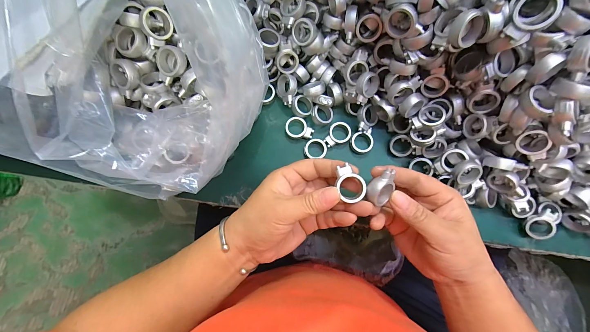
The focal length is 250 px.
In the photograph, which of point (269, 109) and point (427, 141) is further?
point (269, 109)

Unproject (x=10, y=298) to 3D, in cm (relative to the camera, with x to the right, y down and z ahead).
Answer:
(-116.0, 54.0, 103.0)

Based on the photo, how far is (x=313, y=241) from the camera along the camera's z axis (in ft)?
1.725

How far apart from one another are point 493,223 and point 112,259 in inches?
49.93

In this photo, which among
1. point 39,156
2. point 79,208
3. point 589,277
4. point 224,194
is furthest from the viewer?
point 79,208

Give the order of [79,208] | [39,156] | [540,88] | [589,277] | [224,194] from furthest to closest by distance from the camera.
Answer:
[79,208] > [589,277] > [224,194] > [540,88] > [39,156]

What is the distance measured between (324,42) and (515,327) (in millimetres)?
320

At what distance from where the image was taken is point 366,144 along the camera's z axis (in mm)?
307

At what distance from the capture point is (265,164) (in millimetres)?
310

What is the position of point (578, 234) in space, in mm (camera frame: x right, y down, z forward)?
(320, 77, 285)

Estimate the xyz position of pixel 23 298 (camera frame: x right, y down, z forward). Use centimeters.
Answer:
(-111.5, 54.5, 103.8)

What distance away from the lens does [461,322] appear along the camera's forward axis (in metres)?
0.240

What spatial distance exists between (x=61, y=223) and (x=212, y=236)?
1.232 meters

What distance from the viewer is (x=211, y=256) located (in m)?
0.226

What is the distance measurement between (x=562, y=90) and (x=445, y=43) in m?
0.098

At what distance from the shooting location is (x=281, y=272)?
0.349 m

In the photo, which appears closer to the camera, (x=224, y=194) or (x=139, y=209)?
(x=224, y=194)

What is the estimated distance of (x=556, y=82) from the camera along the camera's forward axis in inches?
8.05

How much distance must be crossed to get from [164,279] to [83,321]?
0.071 meters

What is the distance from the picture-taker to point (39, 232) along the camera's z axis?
1.069 meters

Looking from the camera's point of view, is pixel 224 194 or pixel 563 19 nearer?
pixel 563 19

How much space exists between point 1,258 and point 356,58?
159.7 cm

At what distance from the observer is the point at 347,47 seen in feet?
0.916
